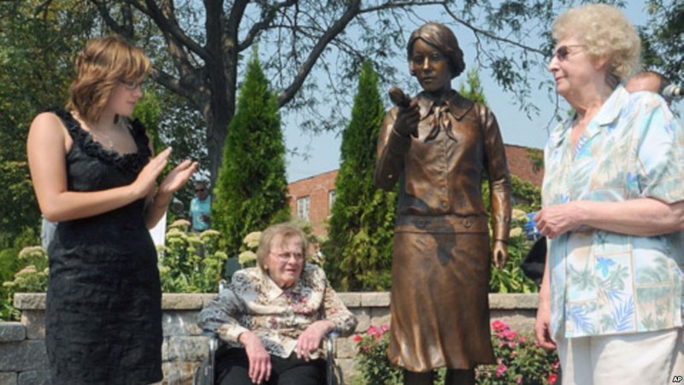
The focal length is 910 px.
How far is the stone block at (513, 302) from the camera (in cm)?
691.0
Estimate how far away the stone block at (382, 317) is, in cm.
683.6
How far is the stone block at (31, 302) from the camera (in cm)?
605.1
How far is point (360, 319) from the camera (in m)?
6.80
